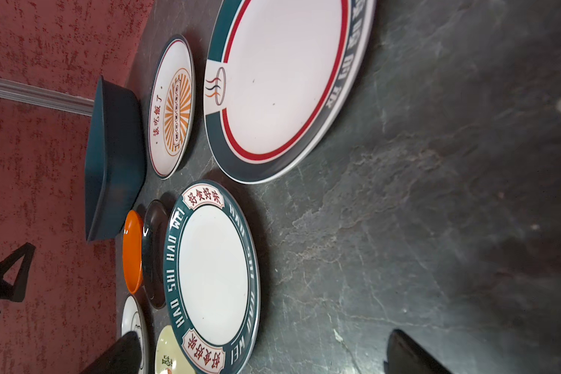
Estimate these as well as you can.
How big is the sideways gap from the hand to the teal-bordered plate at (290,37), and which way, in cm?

2.6 cm to the right

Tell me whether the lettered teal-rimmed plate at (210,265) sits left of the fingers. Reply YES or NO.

YES

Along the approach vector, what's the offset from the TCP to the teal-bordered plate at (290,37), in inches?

6.2 in

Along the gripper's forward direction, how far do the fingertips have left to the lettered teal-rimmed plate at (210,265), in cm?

15.4 cm

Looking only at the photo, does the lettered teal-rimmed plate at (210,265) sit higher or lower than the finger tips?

higher

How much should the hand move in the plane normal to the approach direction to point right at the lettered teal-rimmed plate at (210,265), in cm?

5.0 cm to the left, then 9.0 cm down

